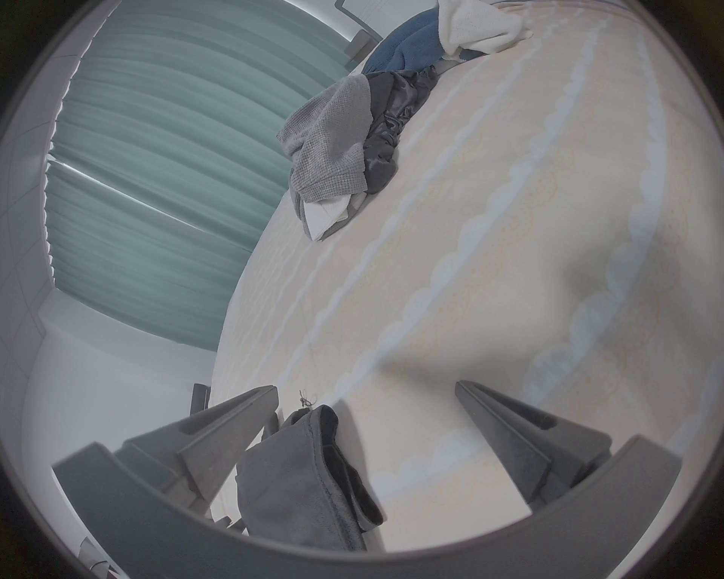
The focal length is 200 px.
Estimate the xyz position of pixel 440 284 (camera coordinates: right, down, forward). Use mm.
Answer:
(48, -4, 114)

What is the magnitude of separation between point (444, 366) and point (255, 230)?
1.68 metres

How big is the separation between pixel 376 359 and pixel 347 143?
0.22m

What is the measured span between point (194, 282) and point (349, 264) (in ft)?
6.73

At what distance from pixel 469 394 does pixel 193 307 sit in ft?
7.94

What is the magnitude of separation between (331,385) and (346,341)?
0.04m

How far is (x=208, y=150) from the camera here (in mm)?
921

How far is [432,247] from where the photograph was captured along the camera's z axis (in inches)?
5.00

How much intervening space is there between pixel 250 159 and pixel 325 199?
1.37m

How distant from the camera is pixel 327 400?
153 millimetres

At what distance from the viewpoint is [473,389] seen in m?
0.07

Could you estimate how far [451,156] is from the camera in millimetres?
139

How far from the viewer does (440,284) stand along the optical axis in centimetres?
11.4

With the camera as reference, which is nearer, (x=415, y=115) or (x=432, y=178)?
(x=432, y=178)

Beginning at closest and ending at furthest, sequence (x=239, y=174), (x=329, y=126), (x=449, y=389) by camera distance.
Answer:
(x=449, y=389) → (x=329, y=126) → (x=239, y=174)

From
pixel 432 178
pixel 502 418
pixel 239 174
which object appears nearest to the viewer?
pixel 502 418

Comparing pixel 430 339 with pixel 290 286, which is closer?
pixel 430 339

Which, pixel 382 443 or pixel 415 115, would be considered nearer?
pixel 382 443

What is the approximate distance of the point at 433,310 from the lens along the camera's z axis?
0.11m

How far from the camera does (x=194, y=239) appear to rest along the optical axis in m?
1.27

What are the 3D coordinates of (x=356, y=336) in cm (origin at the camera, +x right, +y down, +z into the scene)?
(-0.5, 3.7, 15.4)

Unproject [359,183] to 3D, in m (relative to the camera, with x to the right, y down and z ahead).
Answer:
(-0.002, -0.112, 0.191)

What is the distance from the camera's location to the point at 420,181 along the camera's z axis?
6.22 inches
